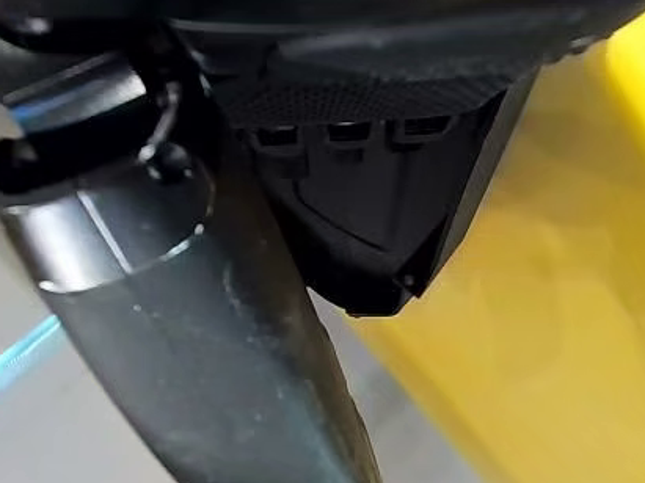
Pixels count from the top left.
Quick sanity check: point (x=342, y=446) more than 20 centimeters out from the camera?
no
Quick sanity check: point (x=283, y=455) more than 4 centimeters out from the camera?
yes
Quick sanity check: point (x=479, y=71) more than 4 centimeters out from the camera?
yes
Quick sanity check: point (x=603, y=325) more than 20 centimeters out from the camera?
no
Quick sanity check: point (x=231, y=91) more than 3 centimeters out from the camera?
yes
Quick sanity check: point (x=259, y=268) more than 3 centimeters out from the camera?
yes
